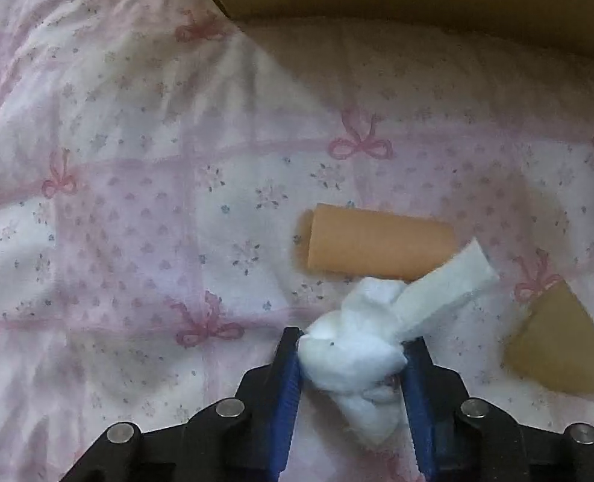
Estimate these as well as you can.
From where the camera stands, is point (168, 441) or point (89, 220) closer? Reply in plain English.
Answer: Measured from the camera, the closer of point (168, 441) and point (89, 220) is point (168, 441).
Please report how much more distance separates the camera from point (264, 290) than from point (452, 469). Reply in plain English.
Answer: Relative to point (452, 469), point (264, 290) is further back by 2.8 inches.
Find the real distance, not the image one, between point (452, 469) and point (304, 197). Reply in plain English.
Answer: Going straight from point (452, 469) to point (304, 197) covers 3.9 inches.
